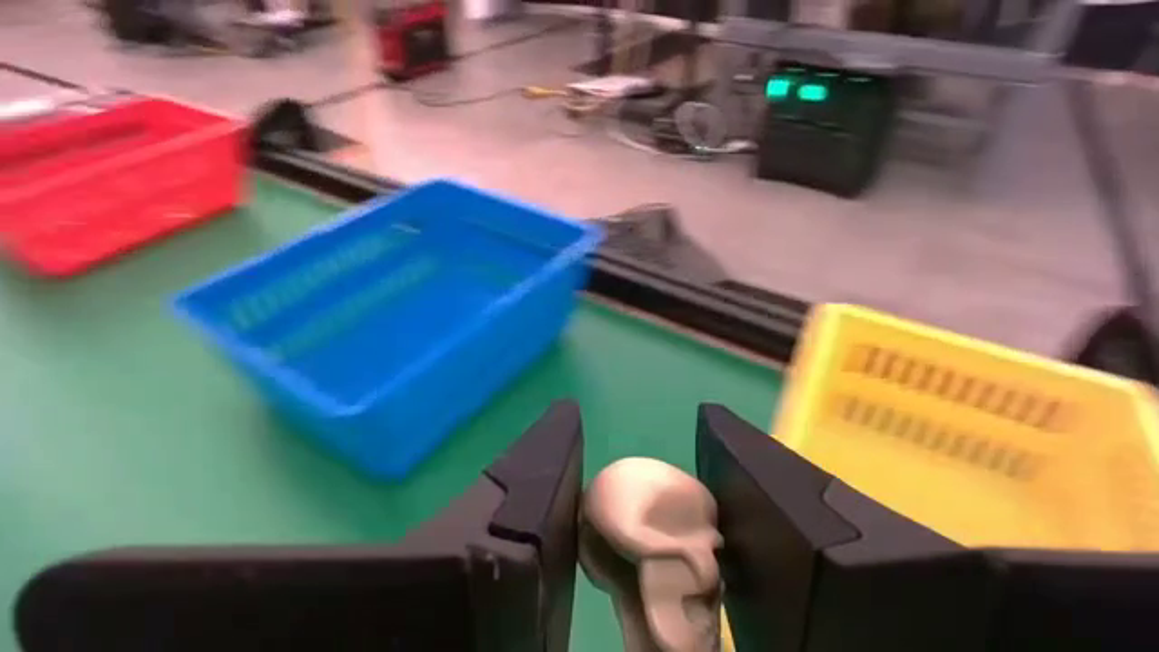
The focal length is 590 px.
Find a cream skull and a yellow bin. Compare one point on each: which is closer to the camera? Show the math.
Cream skull: at (674, 596), depth ~ 7.7 cm
Yellow bin: at (996, 441), depth ~ 23.4 cm
Compare the depths: 7.7 < 23.4
Closer to the camera: cream skull
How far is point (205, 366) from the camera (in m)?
0.285
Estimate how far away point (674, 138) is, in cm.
266.7
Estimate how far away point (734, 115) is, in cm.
277.6
